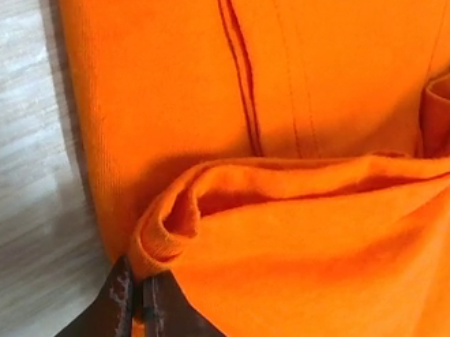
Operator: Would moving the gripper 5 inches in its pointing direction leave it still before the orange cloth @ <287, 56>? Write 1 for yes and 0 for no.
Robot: 0
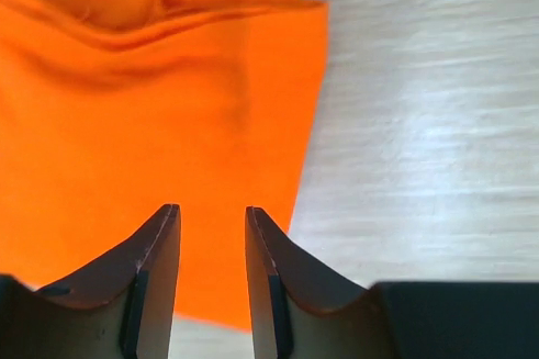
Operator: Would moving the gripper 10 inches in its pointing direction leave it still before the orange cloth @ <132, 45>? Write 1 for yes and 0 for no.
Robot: 0
